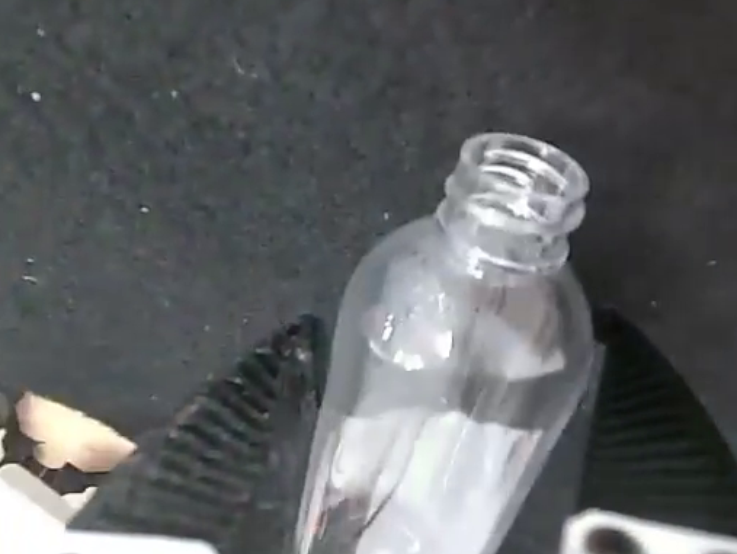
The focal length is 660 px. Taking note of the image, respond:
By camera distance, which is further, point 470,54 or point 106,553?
point 470,54

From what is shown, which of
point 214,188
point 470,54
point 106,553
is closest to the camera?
point 106,553

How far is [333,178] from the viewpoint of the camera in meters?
0.124

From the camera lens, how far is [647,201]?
11.4 centimetres

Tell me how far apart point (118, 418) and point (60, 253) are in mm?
52

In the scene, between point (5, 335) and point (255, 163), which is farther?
point (5, 335)

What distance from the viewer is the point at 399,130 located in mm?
115

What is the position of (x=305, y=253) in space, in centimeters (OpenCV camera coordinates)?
(-1.3, -0.5, 13.6)

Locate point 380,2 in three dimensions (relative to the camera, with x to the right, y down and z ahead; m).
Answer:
(0.002, -0.044, 0.103)

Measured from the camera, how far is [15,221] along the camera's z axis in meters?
0.145

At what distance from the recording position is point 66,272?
0.151 m

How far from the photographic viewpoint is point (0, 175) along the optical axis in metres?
0.139

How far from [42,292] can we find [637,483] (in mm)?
133

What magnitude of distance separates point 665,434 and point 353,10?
81 mm

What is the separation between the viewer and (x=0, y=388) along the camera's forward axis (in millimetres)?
180

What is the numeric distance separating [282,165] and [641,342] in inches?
2.88

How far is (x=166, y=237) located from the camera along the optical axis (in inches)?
5.51

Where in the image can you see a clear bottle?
[462, 387]
